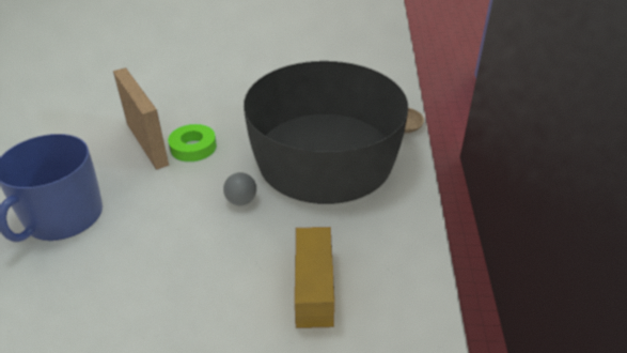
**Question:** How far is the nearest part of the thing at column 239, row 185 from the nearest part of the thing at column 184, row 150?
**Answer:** 8.5 cm

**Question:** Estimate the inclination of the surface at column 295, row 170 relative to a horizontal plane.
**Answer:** 84°

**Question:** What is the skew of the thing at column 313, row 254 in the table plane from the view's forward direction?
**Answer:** 1°

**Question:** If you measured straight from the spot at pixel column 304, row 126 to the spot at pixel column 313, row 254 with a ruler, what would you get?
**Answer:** 28.6 cm

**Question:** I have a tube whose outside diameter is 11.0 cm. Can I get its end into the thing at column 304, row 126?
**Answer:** yes

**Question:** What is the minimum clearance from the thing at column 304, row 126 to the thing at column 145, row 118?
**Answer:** 11.0 cm

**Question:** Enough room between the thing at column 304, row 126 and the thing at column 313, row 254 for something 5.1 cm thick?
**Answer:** yes

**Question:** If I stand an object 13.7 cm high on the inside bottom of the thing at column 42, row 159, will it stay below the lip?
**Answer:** no

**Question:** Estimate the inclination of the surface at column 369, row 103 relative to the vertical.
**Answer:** 8°

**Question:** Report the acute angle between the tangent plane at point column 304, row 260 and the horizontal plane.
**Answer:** 0°

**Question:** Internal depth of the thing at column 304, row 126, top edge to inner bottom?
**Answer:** 8.9 cm

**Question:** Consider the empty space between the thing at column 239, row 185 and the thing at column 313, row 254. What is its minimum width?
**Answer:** 9.4 cm

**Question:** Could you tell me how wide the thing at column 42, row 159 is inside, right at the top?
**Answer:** 9.6 cm

